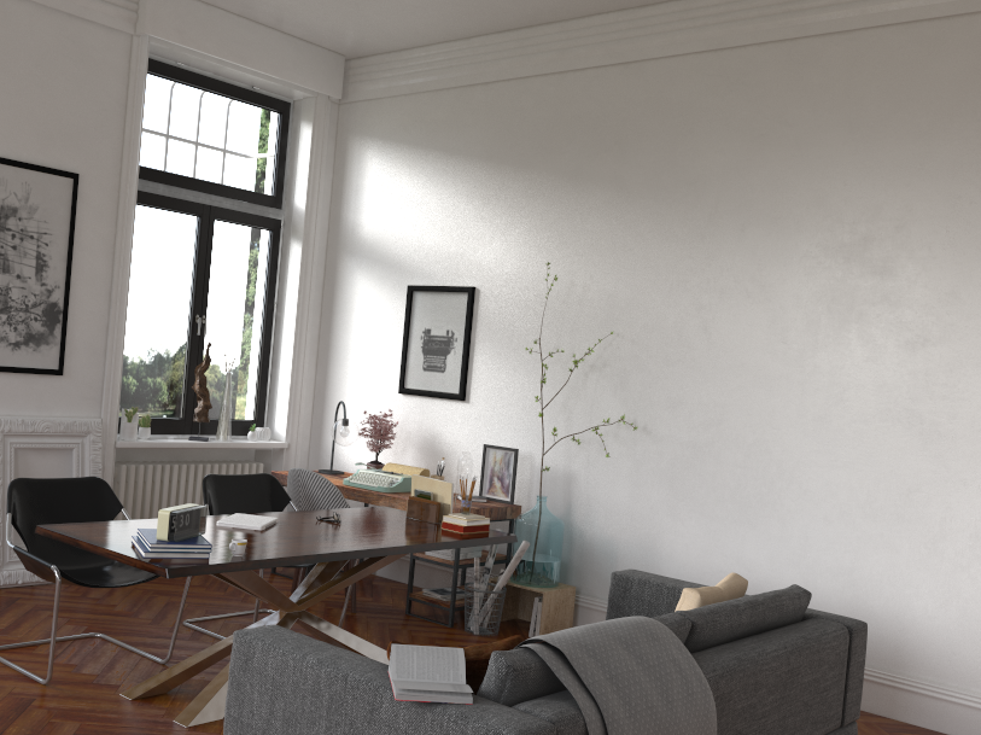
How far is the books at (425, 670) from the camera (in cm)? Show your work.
Edges: (388, 671), (465, 675)
Physical size ≈ 23.1 cm
Size in the image = √((465 - 388)² + (675 - 671)²) = 77 px
Focal length ≈ 1070 px
Distance = focal length × physical size / size in the image = 1070 × 23.1 / 77 = 321.0 cm
